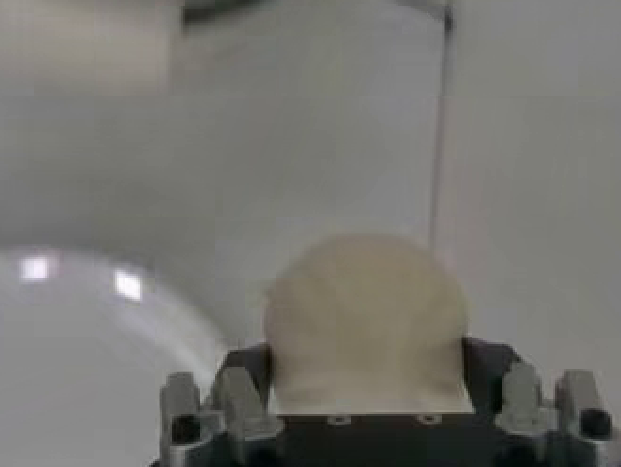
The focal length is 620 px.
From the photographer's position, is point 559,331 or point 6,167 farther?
point 559,331

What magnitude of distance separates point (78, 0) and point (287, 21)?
27.3 cm

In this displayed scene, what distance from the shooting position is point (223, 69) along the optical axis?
50.3cm

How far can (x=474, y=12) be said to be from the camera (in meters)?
0.591

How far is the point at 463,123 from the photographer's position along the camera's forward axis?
22.85 inches

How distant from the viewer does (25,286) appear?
446mm

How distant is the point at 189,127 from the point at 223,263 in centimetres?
11.1

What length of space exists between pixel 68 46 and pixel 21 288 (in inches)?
8.80

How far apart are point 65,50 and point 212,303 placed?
25.8 centimetres

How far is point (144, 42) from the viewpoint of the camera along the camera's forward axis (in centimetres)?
29.2

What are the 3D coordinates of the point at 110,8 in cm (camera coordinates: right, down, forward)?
(-9.0, -10.1, 28.1)

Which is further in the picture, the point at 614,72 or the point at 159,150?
the point at 614,72

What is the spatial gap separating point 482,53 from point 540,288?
0.787ft

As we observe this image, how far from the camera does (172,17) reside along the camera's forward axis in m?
0.296

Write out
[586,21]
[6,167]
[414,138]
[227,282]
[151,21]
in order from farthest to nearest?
[586,21] → [414,138] → [227,282] → [6,167] → [151,21]

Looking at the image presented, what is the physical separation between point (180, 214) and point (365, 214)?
161 mm

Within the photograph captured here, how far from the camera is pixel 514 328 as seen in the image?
0.607m

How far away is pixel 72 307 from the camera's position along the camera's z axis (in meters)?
0.457

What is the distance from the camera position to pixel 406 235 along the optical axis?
566 millimetres

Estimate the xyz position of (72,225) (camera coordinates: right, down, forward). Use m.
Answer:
(-0.173, -0.006, 0.461)

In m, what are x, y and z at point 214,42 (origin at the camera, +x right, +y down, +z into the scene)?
(-0.077, -0.154, 0.501)

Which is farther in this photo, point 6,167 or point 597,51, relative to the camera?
point 597,51

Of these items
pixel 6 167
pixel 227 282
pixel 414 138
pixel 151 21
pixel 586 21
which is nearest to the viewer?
pixel 151 21
